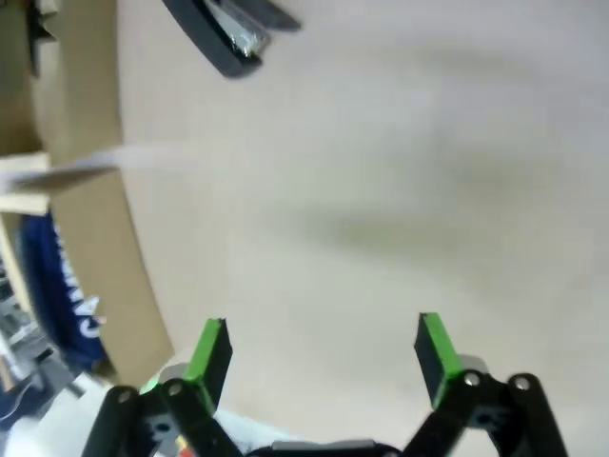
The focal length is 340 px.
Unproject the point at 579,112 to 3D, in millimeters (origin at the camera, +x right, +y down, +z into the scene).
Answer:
(169, -75, 152)

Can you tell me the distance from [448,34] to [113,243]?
0.331m

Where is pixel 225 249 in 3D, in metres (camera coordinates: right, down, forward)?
(-0.069, 0.013, 0.291)

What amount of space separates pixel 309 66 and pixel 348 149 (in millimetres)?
62

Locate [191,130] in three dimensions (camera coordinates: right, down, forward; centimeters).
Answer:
(-9.2, -8.4, 25.8)

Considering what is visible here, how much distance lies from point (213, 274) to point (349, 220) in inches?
5.66

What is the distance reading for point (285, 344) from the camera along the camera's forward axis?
0.311 m

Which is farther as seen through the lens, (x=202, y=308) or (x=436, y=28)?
(x=202, y=308)

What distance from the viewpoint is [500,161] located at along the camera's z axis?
18.6 cm

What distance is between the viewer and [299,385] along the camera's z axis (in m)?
0.329

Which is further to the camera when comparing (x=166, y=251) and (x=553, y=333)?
(x=166, y=251)

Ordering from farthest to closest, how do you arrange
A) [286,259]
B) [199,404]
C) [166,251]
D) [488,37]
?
[166,251] > [286,259] > [488,37] > [199,404]

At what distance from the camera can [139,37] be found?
24.0 cm

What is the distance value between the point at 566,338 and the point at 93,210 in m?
0.426

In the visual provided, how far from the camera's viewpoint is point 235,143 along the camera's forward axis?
0.248 metres

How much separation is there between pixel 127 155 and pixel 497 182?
314 mm

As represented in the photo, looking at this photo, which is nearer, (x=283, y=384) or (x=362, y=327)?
(x=362, y=327)

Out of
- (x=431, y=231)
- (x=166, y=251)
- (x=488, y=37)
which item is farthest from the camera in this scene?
(x=166, y=251)

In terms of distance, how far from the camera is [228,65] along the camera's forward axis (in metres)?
0.197

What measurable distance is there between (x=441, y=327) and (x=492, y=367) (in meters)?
0.179

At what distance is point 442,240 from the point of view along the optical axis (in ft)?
0.722

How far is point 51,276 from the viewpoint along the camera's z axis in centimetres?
30.8

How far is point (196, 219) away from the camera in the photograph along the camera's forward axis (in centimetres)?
29.1
